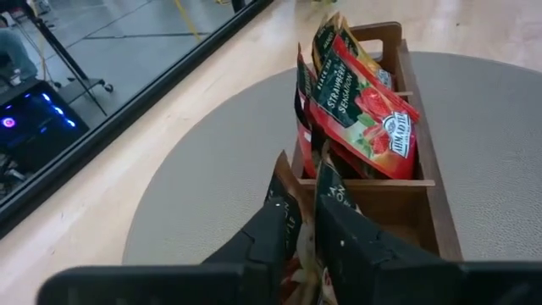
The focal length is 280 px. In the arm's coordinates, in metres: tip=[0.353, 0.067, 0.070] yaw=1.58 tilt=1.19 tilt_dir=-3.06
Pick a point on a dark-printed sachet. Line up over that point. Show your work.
Dark-printed sachet: pixel (326, 183)
Going straight down, the gripper lands at: (305, 234)
Error right in the picture ≈ 0.012 m
Error up in the picture ≈ 0.004 m
Picture right, in the arm's axes = (cos(yaw), sin(yaw)) = (cos(1.58), sin(1.58)) = (-0.009, 1.000)
Picture up, in the arm's axes = (-sin(yaw), cos(yaw)) = (-1.000, -0.009)
Move = error right × picture right + error up × picture up = 0.012 × (-0.009, 1.000) + 0.004 × (-1.000, -0.009) = (-0.004, 0.012) m
Goal = tip + move = (0.353, 0.067) + (-0.004, 0.012) = (0.349, 0.079) m
Length of the move = √((-0.004)² + 0.012²) = 0.013 m
Lined up before the move (within 0.02 m)? 0.013 < 0.02, so yes
